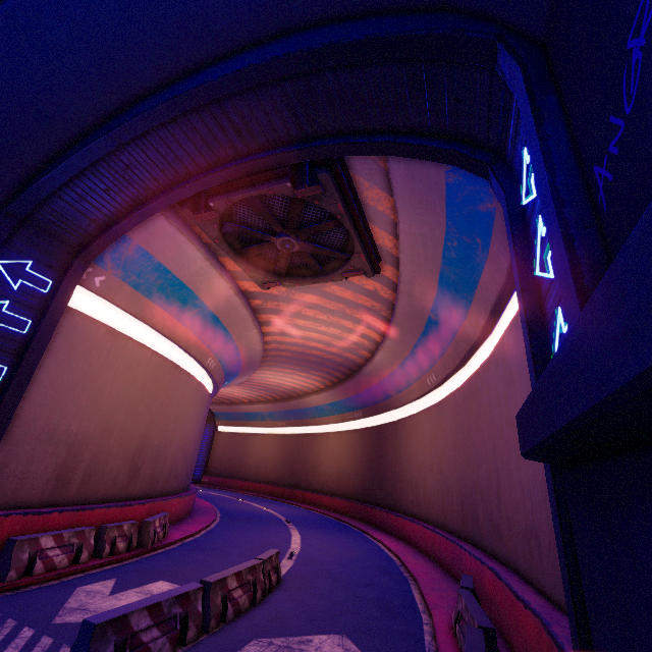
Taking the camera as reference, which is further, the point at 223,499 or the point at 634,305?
the point at 223,499

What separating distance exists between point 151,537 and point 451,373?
1464 centimetres

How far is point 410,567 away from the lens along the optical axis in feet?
44.6

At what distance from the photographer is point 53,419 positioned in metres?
10.8

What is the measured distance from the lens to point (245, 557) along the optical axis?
42.3 feet

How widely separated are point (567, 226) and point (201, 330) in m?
17.1

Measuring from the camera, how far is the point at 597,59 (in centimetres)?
275

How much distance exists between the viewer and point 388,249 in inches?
512

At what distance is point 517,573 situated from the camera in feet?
28.9

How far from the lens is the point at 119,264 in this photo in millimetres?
12336

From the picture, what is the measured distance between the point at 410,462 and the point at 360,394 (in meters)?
8.96

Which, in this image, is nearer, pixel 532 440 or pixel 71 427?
pixel 532 440

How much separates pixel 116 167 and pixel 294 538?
18.6m

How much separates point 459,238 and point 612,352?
949 centimetres

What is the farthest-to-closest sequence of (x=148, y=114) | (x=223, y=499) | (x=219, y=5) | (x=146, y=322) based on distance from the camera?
(x=223, y=499), (x=146, y=322), (x=148, y=114), (x=219, y=5)

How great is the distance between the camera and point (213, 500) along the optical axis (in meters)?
30.6

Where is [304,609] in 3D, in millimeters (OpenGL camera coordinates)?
(-582, -7534, -8656)

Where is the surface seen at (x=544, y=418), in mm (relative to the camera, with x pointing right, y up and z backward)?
(1537, -648, -2293)

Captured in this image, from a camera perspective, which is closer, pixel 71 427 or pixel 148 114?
pixel 148 114

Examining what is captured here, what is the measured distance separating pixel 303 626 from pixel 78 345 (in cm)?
1122

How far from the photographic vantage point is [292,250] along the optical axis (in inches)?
486

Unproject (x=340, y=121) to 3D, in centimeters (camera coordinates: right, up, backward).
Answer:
(36, 503, -803)

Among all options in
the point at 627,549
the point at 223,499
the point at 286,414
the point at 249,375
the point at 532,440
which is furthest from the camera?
the point at 286,414
